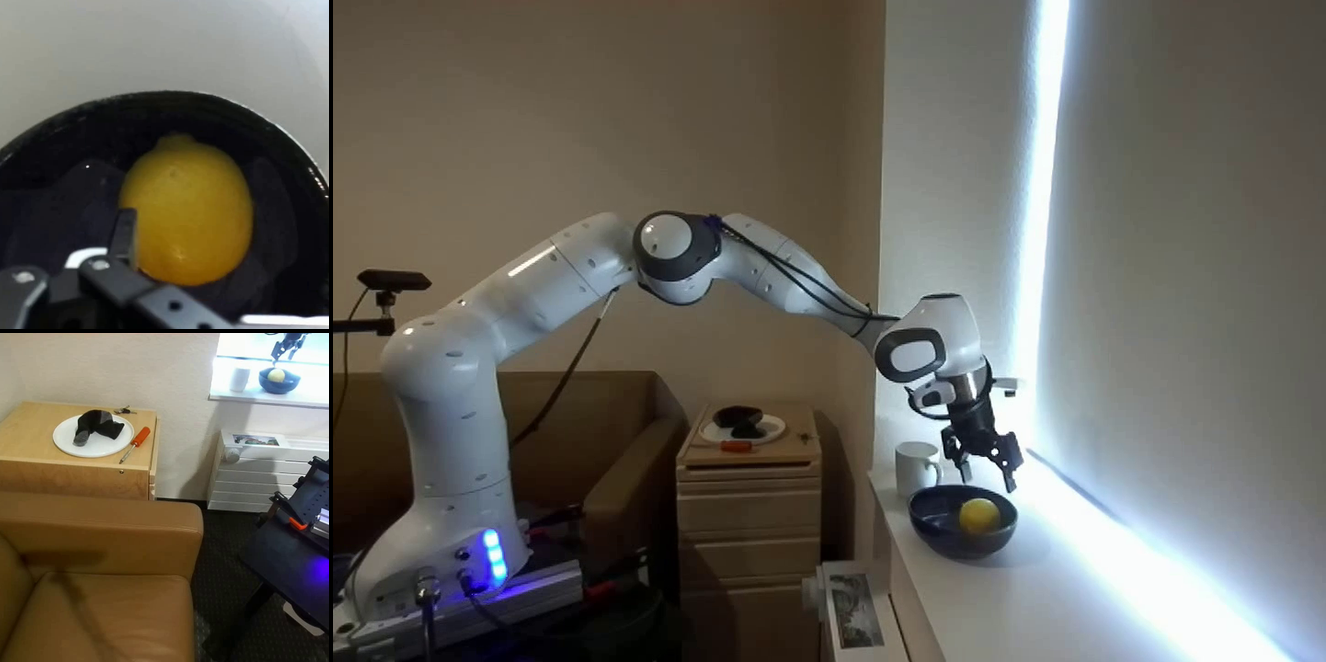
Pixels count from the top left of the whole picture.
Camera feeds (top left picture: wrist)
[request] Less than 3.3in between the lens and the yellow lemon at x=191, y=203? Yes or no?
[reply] no
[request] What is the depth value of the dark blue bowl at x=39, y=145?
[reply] 8.0in
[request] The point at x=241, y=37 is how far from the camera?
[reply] 10.5in
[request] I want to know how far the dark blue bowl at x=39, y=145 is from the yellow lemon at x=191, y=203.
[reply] 3.0in
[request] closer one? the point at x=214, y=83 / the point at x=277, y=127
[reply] the point at x=277, y=127
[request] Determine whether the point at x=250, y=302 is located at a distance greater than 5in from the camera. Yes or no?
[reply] yes
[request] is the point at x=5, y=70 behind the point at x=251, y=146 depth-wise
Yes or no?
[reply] yes
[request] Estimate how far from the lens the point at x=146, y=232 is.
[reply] 8.0in
